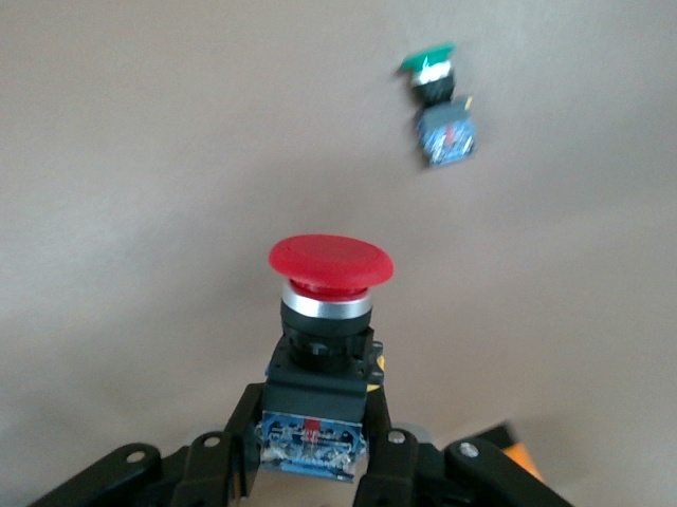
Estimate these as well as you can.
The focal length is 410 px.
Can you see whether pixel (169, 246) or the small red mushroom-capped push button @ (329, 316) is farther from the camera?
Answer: pixel (169, 246)
